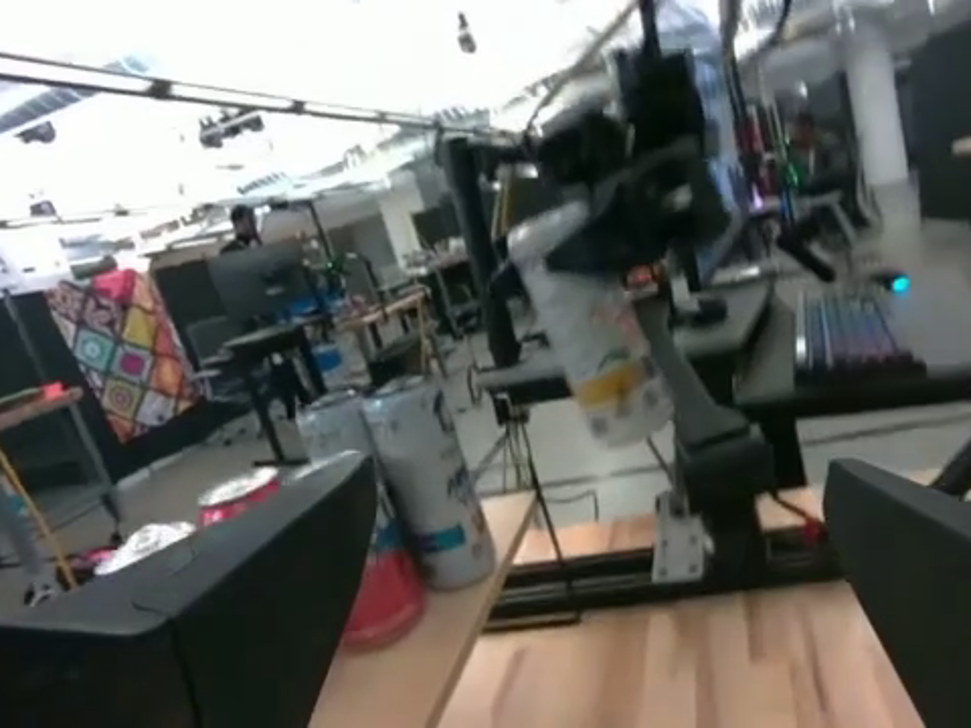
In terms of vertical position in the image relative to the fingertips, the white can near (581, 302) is further up.
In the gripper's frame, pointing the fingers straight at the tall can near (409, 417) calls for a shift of 10 cm to the left and 13 cm down.
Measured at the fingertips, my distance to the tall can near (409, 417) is 35 cm.
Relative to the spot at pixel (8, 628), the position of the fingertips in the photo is higher.
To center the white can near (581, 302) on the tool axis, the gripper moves 1 cm to the right and 4 cm down.
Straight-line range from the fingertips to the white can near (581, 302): 30 cm.
